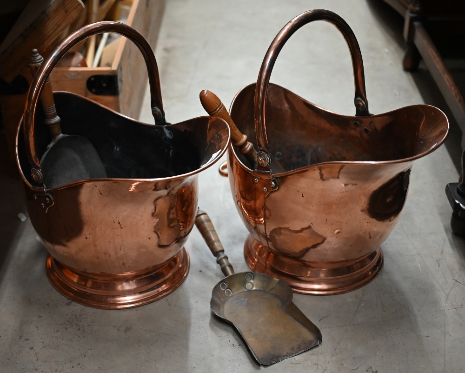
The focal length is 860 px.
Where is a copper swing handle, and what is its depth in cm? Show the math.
Pixel: (57, 57)
Opposite edges: (23, 124), (143, 37)
Span in pixels = sqrt((143 - 23)^2 + (124 - 37)^2) = 148 px
Physical span ≈ 19.9 cm
Depth = focal length * physical span / span in pixels = 860 * 19.9 / 148 = 115.6 cm
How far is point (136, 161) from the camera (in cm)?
138.5
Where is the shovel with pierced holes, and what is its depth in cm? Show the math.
Pixel: (258, 307)
Opposite edges: (195, 219), (297, 353)
Span in pixels = sqrt((297 - 195)^2 + (353 - 219)^2) = 168 px
Physical span ≈ 24.3 cm
Depth = focal length * physical span / span in pixels = 860 * 24.3 / 168 = 124.4 cm
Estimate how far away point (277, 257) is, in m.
1.315
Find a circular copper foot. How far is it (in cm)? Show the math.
Pixel: (118, 283)
Opposite edges: (54, 286), (185, 278)
Span in pixels = sqrt((185 - 54)^2 + (286 - 278)^2) = 131 px
Physical span ≈ 19.5 cm
Depth = focal length * physical span / span in pixels = 860 * 19.5 / 131 = 128.0 cm
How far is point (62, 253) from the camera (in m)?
1.231
